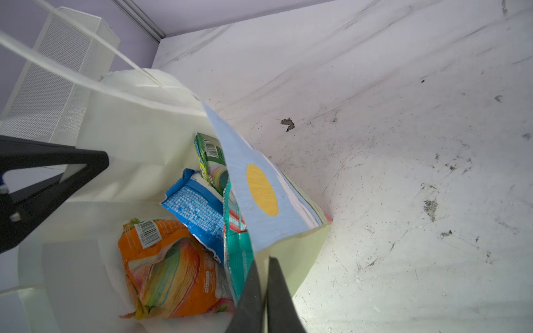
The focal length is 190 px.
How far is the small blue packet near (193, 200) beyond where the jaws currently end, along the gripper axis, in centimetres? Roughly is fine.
9

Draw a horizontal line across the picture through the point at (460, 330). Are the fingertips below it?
no

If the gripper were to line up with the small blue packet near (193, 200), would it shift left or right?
left

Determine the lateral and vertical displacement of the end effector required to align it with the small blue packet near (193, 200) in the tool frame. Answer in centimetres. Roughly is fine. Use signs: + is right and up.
[-7, -3]

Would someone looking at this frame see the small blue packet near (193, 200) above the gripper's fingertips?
yes

